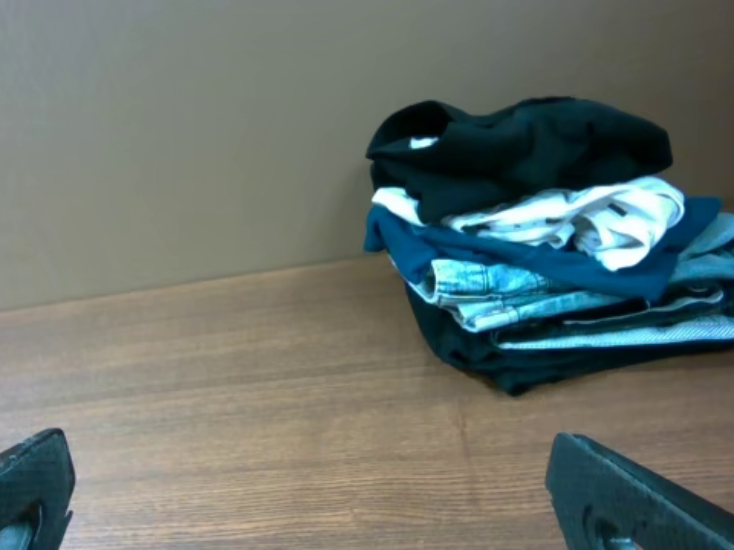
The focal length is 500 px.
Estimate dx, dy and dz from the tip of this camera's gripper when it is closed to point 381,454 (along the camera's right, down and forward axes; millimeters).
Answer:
(18, 88, 245)

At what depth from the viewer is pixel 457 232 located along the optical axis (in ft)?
1.348

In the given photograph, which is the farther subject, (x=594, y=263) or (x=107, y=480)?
(x=594, y=263)

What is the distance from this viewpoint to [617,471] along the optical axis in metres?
0.080

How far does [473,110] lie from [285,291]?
292mm

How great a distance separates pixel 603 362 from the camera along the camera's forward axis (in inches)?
15.30

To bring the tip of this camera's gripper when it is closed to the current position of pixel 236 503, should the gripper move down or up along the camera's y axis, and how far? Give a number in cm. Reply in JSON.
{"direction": "down", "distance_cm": 11.4}

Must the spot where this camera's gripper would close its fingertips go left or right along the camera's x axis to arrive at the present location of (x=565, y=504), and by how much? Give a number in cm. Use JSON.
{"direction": "right", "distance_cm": 4.5}

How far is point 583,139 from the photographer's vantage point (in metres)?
0.404

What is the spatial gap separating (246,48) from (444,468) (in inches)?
17.28

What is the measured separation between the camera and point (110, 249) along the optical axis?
0.607 m

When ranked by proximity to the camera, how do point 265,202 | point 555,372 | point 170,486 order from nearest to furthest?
point 170,486, point 555,372, point 265,202

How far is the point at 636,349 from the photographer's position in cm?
38.5

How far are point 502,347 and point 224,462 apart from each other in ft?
0.734

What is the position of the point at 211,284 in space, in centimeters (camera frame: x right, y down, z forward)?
(-20.0, 1.3, 62.3)

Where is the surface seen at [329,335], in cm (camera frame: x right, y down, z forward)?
(-3.8, 5.9, 48.3)

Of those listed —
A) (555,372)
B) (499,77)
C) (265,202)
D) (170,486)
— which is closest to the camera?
(170,486)

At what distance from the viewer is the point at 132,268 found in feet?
2.039

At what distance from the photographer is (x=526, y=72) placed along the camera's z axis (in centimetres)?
53.9

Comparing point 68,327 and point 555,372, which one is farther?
point 68,327

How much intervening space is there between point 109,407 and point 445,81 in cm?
46.5

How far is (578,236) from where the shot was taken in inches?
15.75

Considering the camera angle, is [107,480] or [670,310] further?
[670,310]

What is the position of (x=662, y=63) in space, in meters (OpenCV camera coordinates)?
(0.308, -0.222, 0.546)

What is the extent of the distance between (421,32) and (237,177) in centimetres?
25.4

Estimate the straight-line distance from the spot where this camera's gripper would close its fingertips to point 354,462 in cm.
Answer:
25.9

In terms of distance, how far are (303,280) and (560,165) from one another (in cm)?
31.6
